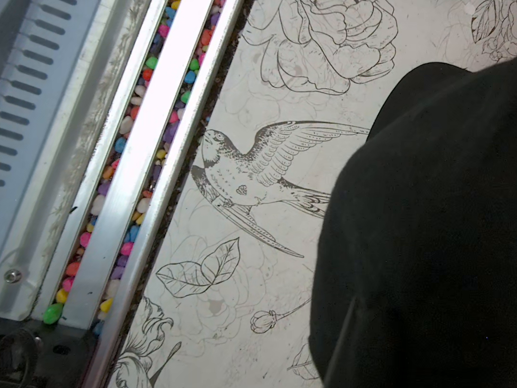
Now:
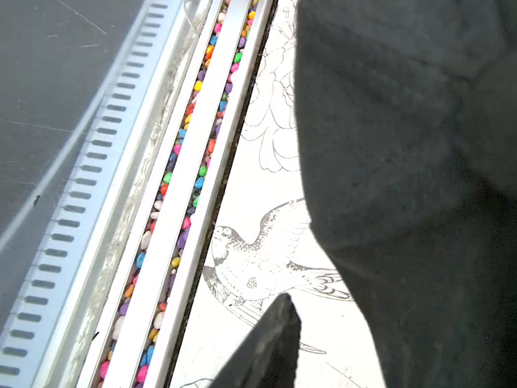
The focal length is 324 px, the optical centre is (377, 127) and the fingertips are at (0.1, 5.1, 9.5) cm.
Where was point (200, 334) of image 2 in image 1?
[185, 224]
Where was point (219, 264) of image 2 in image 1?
[209, 166]
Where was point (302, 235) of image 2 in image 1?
[297, 156]
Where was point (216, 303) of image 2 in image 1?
[205, 201]
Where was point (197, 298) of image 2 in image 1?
[184, 193]
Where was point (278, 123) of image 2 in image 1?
[286, 34]
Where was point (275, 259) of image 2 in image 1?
[266, 173]
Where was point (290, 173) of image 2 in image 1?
[293, 93]
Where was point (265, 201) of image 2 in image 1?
[263, 116]
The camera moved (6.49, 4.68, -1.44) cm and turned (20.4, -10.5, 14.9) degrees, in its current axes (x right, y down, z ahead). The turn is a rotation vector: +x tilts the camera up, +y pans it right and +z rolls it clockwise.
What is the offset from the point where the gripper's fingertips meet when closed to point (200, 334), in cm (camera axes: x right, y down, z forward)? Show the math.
In image 1: (185, 224)
Lens distortion: small
Without the rotation = (185, 224) rotated by (-20.4, 10.5, -14.9) degrees = (276, 403)
Shift in x = 276 - 200 = 76 px
Pixels from centre = 276 - 377 = -101 px
Depth = (focal length * move right - pixels from centre * move ahead) / shift = (324 * 6.49 - (-101) * (-1.44)) / 76 = (2102.76 - 145.44) / 76 = 1957.32 / 76 = 25.8 cm
Right of the camera ≈ -14.1 cm
Down from the camera ≈ 15.4 cm
From the fingertips = (right, down, depth) - fingertips = (-14.1, 15.4, 25.8) - (0.1, 5.1, 9.5) = (-14.2, 10.3, 16.3) cm
Between the fingers? no
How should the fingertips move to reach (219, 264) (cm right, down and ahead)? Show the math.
In image 1: (209, 166)
Lens distortion: small
Without the rotation = (209, 166) rotated by (-20.4, 10.5, -14.9) degrees = (293, 324)
Shift in x = 293 - 219 = 74 px
Pixels from centre = 293 - 377 = -84 px
Depth = (focal length * move right - pixels from centre * move ahead) / shift = (324 * 6.49 - (-84) * (-1.44)) / 74 = (2102.76 - 120.96) / 74 = 1981.8 / 74 = 26.8 cm
Right of the camera ≈ -13.0 cm
Down from the camera ≈ 10.5 cm
From the fingertips = (right, down, depth) - fingertips = (-13.0, 10.5, 26.8) - (0.1, 5.1, 9.5) = (-13.1, 5.4, 17.3) cm
Between the fingers? no
